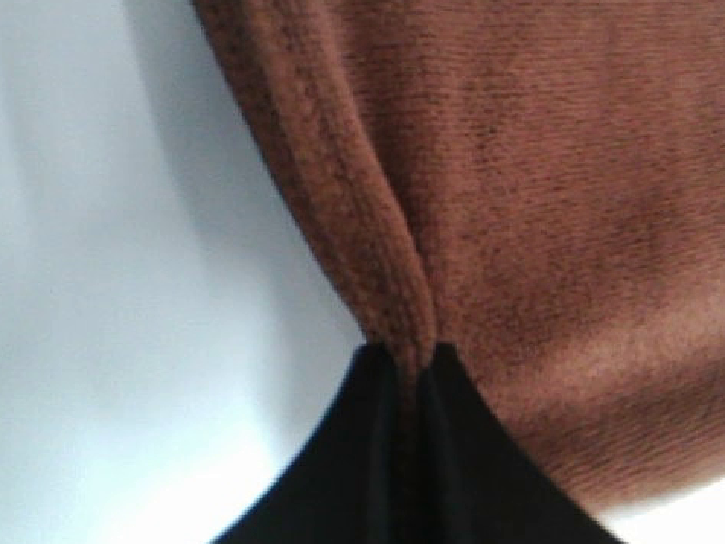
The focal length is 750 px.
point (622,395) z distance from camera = 17 cm
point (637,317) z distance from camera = 17 cm
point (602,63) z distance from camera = 16 cm
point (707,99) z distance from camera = 18 cm
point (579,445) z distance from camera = 17 cm
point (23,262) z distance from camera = 12 cm
